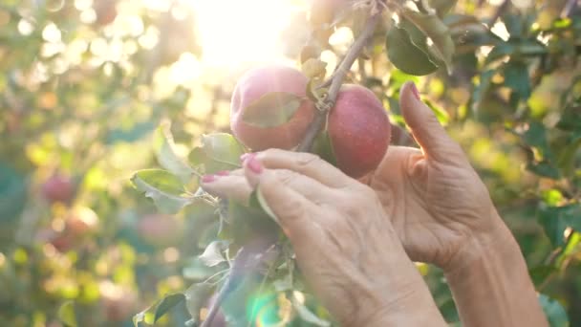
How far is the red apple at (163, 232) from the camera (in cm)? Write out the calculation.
Endpoints: (138, 228), (182, 228)
Physical size ≈ 6.8 cm
Apparent size = 182 − 138 = 44 px
Focal length ≈ 1370 px
Distance = focal length × physical size ÷ apparent size = 1370 × 6.8 ÷ 44 = 211.7 cm
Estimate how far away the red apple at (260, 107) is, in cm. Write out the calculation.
Endpoints: (272, 64), (272, 148)
Physical size ≈ 5.9 cm
Apparent size = 148 − 64 = 84 px
Distance = focal length × physical size ÷ apparent size = 1370 × 5.9 ÷ 84 = 96.2 cm
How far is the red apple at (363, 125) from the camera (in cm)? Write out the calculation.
Endpoints: (357, 84), (357, 178)
Physical size ≈ 6.6 cm
Apparent size = 178 − 84 = 94 px
Distance = focal length × physical size ÷ apparent size = 1370 × 6.6 ÷ 94 = 96.2 cm
